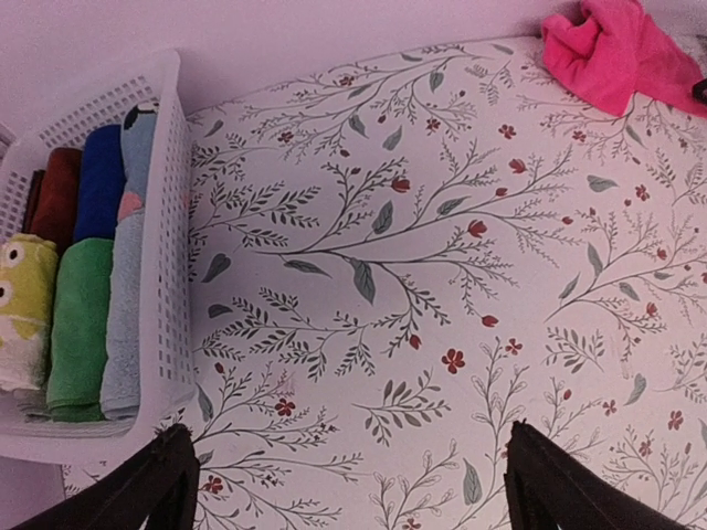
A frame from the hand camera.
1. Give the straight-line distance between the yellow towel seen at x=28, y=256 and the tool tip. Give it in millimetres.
322
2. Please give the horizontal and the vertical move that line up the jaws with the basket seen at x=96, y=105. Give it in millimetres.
left: 269 and up: 99
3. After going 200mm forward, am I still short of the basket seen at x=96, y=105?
Yes.
